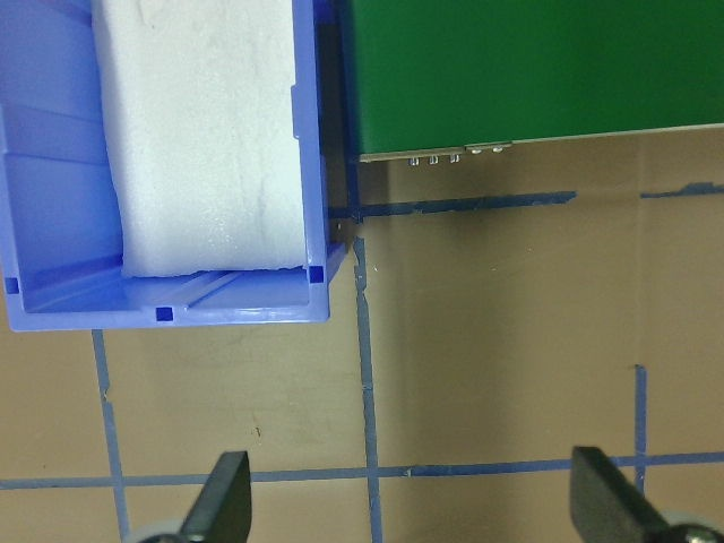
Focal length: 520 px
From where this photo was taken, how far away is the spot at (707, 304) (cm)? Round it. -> 45 cm from the camera.
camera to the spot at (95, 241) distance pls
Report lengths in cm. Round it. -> The depth is 40 cm.
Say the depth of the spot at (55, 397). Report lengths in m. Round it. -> Its depth is about 0.48 m.
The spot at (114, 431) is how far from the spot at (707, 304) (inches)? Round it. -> About 21 in, straight-line.
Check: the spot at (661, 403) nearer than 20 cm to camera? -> no
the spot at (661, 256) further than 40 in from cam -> no
